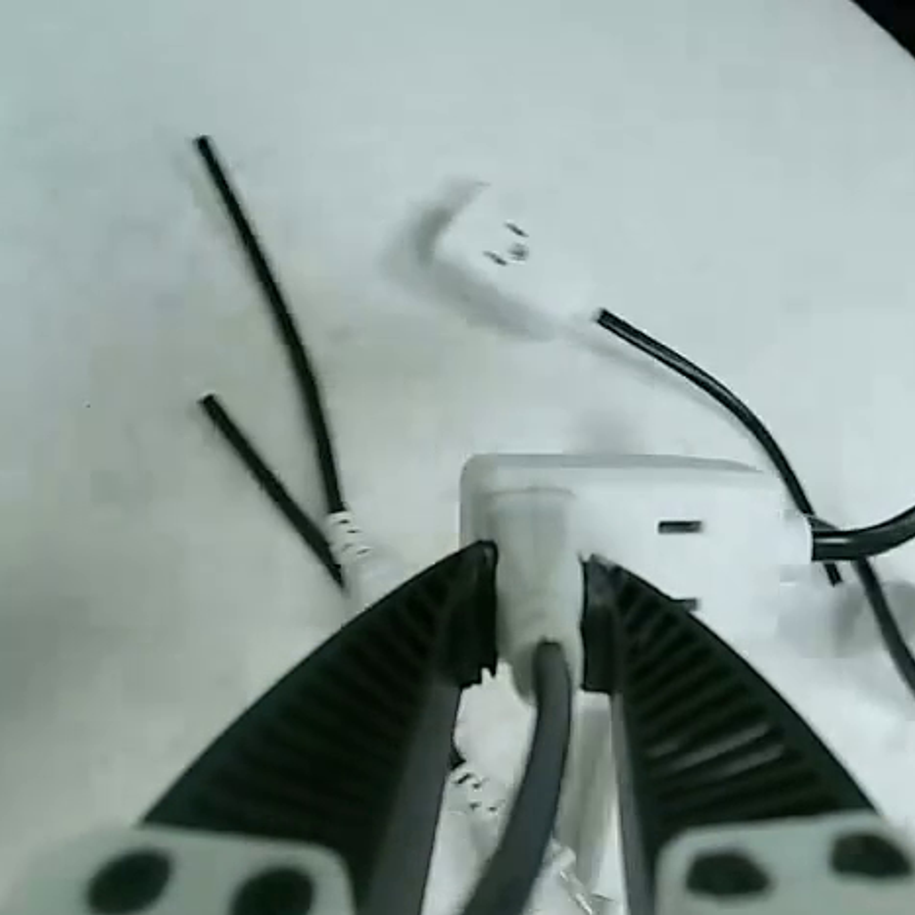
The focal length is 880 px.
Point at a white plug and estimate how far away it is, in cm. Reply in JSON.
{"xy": [514, 273], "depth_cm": 29.6}
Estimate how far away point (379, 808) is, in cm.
8.5
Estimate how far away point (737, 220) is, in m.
0.35
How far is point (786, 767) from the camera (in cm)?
9.1
